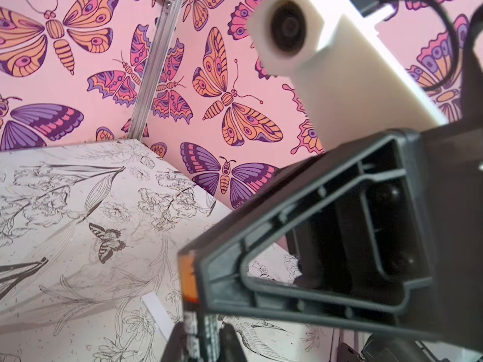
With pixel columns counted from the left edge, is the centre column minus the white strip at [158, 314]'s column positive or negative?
Positive.
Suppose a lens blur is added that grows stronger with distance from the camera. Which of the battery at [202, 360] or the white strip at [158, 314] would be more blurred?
The white strip.
